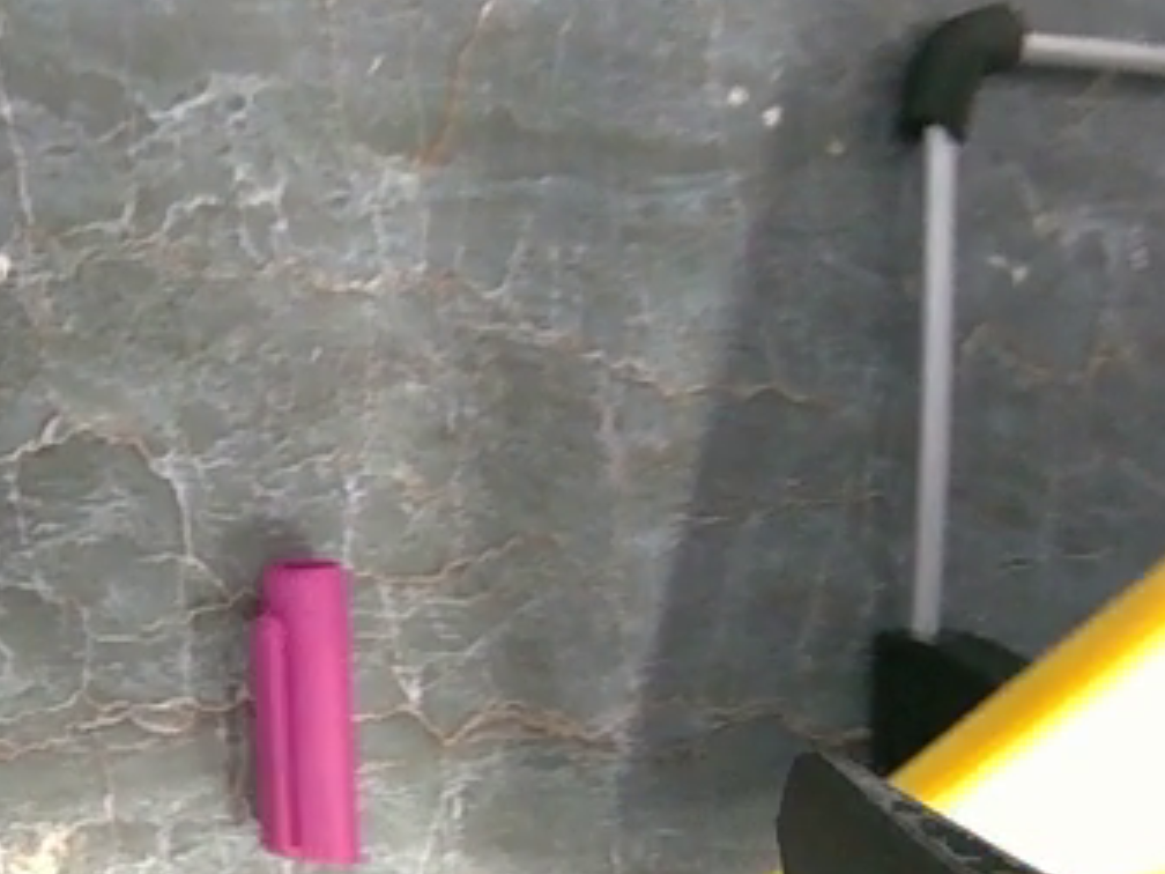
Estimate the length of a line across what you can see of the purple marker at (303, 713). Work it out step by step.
True size: about 3.9 cm
Opposite edges: (297, 562), (309, 857)
Apparent size = sqrt((309 - 297)^2 + (857 - 562)^2) = 295 px
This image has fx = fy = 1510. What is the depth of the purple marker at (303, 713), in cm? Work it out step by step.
Distance = focal length * true size / apparent size = 1510 * 3.9 / 295 = 20.0 cm
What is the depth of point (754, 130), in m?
0.229
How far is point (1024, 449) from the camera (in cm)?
26.5
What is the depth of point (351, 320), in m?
0.203
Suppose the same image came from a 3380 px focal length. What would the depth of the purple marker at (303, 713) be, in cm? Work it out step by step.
Distance = focal length * true size / apparent size = 3380 * 3.9 / 295 = 44.7 cm
